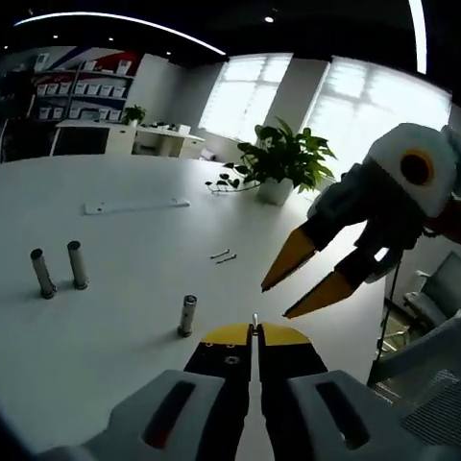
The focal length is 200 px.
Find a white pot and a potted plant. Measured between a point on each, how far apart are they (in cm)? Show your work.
White pot: at (274, 192), depth ≈ 83.2 cm
Potted plant: at (282, 162), depth ≈ 75.6 cm
Difference in the image plane ≈ 11.0 cm
Depth difference = 83.2 - 75.6 = 7.6 cm
Distance = sqrt(difference in the image plane^2 + depth difference^2) = sqrt(11.0^2 + 7.6^2) = 13.4 cm
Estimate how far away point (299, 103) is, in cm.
234.9
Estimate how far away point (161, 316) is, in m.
0.227
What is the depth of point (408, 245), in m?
0.124
